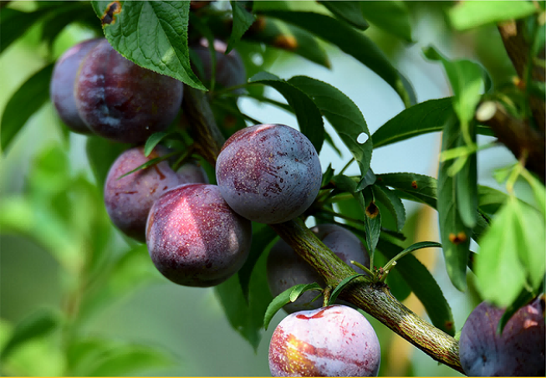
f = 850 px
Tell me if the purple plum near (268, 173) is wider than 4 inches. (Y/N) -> N.
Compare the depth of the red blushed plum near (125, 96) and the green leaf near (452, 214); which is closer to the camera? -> Comparing the red blushed plum near (125, 96) with the green leaf near (452, 214), the nearer to the camera is the green leaf.
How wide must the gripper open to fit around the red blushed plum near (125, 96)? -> Width-wise, the red blushed plum near (125, 96) comes in at 1.7 inches.
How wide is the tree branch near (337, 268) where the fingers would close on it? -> The estimated width of the tree branch near (337, 268) is 0.5 inches.
